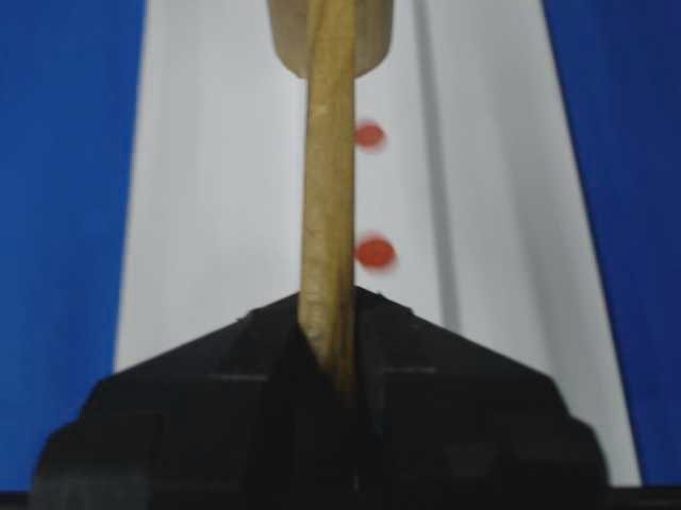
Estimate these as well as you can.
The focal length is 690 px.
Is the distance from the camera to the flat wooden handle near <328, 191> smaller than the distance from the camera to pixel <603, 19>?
yes

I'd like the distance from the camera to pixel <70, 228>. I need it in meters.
about 0.328 m

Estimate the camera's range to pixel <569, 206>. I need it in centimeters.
about 36.0 cm

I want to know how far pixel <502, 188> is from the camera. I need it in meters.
about 0.359 m

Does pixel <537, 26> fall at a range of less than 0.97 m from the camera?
yes

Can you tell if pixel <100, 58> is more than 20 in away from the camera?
no

